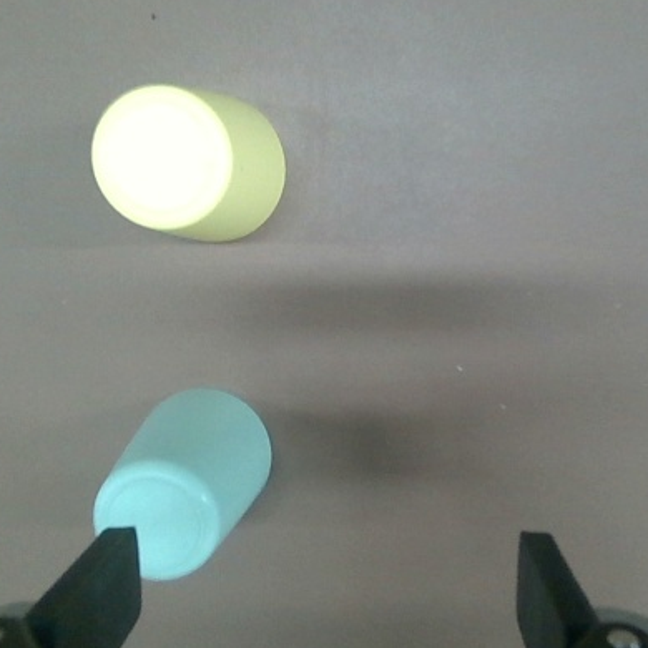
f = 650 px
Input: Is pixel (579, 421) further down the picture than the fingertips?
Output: no
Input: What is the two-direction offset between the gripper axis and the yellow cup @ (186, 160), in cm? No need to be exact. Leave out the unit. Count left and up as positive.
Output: [+6, +11]
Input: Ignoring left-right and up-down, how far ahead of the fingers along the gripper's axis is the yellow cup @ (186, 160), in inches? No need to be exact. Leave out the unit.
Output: 4
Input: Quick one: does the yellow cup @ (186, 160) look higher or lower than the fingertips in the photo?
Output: higher
